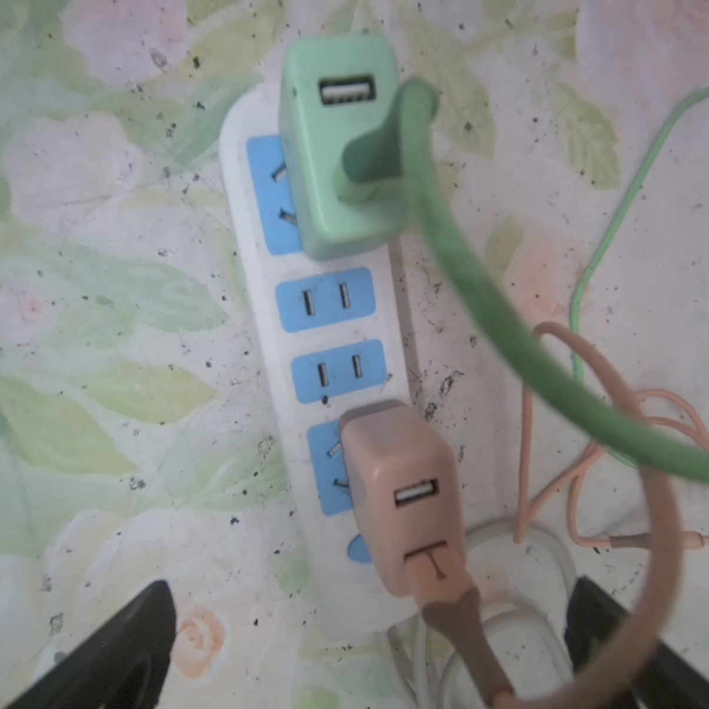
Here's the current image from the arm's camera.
Only counting the approach direction, the white power strip at (337, 319) is forward of the fingertip plane by 6.8 centimetres.
For the tool tip to get to the green plug at (341, 147), move it 0.8 centimetres left, 9.0 centimetres up and 4.3 centimetres forward.
Relative to my fingers, the white power strip at (337, 319) is on my left.
For the arm to point straight at the white power strip at (337, 319), its up/down shift in the gripper's own frame is 4.1 centimetres up.
